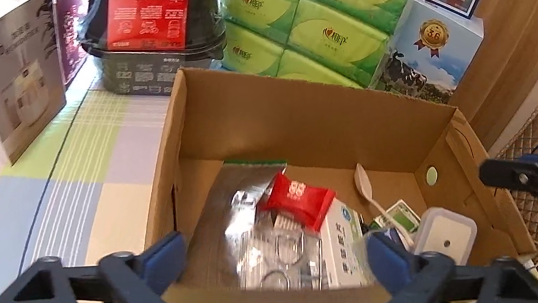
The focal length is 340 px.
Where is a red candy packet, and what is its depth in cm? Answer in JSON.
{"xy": [307, 202], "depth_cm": 30.8}
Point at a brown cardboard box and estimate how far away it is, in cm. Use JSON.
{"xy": [325, 129], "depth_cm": 38.6}
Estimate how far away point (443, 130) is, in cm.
40.4
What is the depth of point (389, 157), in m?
0.436
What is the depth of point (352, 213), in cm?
36.0
